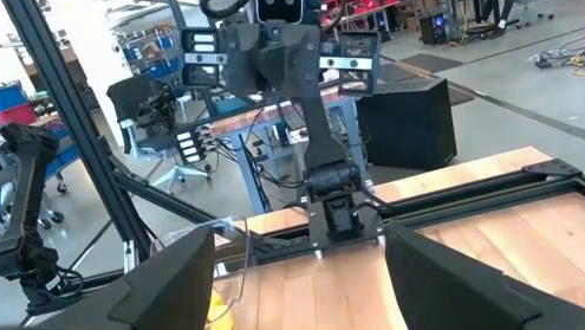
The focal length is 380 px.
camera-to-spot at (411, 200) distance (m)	0.68
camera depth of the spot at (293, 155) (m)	2.92
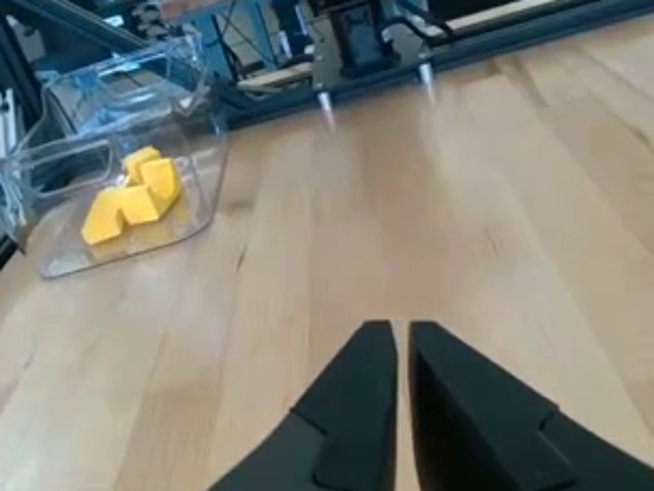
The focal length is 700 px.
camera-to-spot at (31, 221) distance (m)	0.65
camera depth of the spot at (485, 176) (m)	0.48
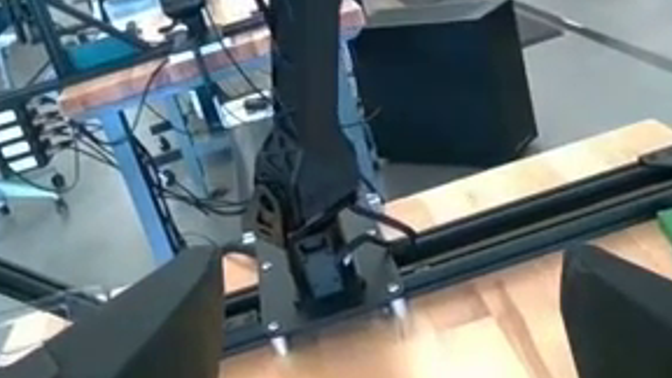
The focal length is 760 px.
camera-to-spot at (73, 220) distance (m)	3.12
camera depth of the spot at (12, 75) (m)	1.98
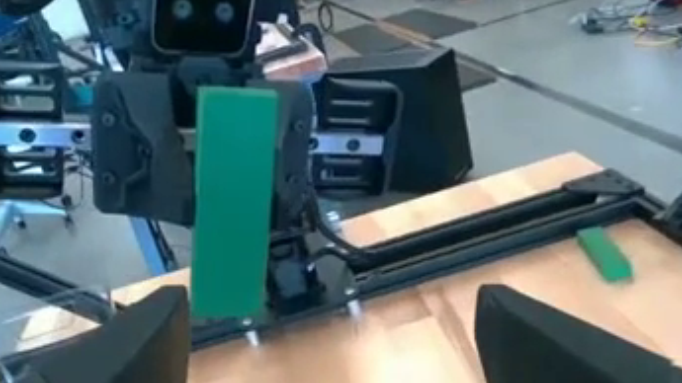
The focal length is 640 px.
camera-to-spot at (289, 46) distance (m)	1.80
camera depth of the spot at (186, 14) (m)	0.28
